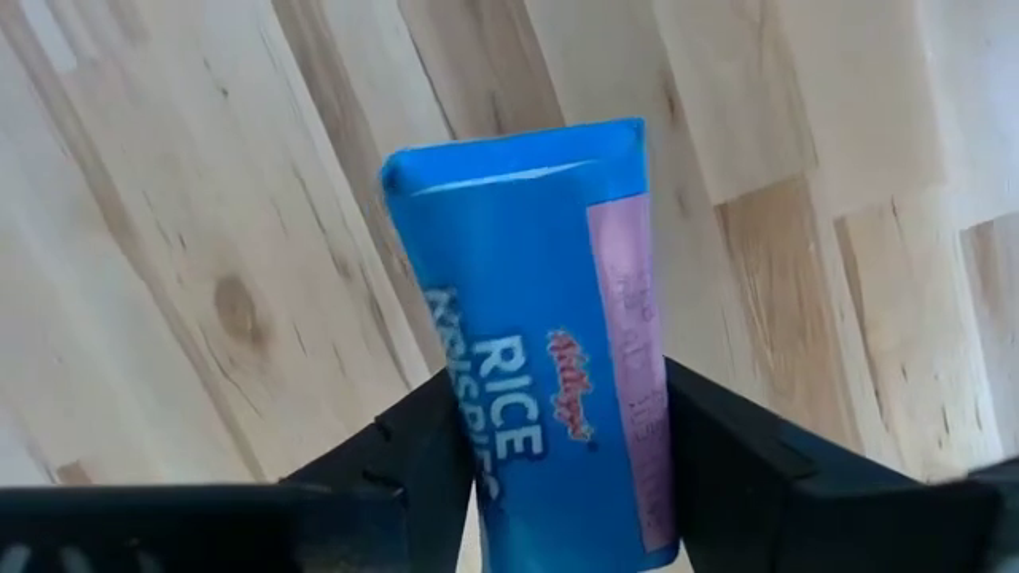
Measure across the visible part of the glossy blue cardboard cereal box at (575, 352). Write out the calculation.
Real span ≈ 3.3 cm
Edge pixels: (449, 370), (659, 341)
Apparent span = √((659 - 449)² + (370 - 341)²) = 212 px
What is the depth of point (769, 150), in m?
0.200
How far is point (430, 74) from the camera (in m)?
0.195
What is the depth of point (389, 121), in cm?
19.9
